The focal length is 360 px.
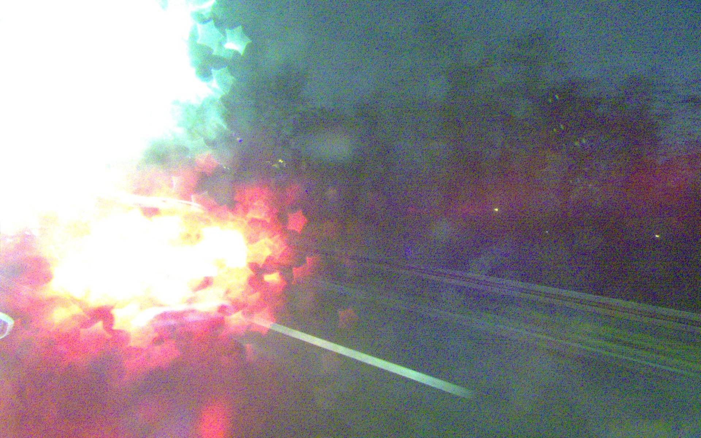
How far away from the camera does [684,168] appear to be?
13.9m

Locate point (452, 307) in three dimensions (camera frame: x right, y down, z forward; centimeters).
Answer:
(214, 162, 768)

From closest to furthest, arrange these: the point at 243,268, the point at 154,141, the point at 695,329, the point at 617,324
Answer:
1. the point at 243,268
2. the point at 695,329
3. the point at 617,324
4. the point at 154,141

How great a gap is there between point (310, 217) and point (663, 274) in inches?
677

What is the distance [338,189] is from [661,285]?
15.2 m

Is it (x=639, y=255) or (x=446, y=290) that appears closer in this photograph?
(x=446, y=290)

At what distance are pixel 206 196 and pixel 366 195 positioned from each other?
17945mm

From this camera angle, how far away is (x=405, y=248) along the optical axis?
1798cm

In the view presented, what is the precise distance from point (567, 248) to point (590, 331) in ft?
32.0

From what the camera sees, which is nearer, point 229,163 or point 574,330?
point 574,330

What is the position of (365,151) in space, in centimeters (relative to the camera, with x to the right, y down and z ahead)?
(81, -439, 2131)

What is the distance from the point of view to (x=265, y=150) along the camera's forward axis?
1396 cm

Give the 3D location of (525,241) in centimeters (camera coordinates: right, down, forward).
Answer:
(649, 47, 1350)

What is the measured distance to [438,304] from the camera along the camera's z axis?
770 centimetres

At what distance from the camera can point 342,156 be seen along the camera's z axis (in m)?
22.5

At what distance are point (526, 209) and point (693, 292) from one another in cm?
533

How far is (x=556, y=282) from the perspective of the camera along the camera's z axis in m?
13.9

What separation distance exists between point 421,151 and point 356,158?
13.2m

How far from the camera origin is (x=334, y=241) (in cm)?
2032

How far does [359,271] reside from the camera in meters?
11.1

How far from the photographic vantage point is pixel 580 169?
14.7 m

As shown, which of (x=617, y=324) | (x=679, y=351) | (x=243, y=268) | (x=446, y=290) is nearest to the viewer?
(x=243, y=268)

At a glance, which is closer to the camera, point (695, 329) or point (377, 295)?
point (695, 329)
